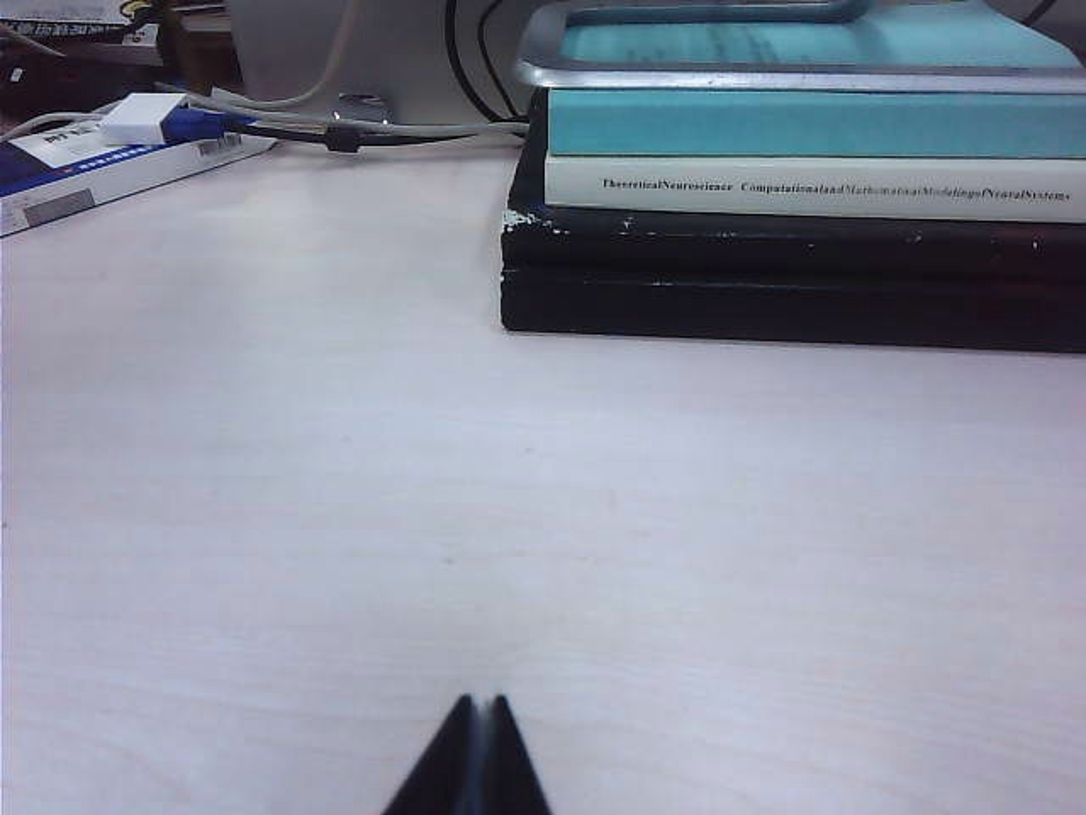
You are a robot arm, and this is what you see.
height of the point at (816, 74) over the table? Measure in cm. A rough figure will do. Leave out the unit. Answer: 10
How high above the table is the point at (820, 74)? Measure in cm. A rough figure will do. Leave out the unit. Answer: 10
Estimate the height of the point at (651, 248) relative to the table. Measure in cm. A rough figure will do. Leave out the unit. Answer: 4
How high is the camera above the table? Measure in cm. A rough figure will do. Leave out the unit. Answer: 20
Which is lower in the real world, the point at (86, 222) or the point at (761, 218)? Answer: point at (86, 222)
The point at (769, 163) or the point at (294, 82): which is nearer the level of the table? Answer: point at (294, 82)
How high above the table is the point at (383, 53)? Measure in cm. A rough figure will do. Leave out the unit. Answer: 6
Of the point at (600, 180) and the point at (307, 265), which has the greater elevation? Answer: point at (600, 180)
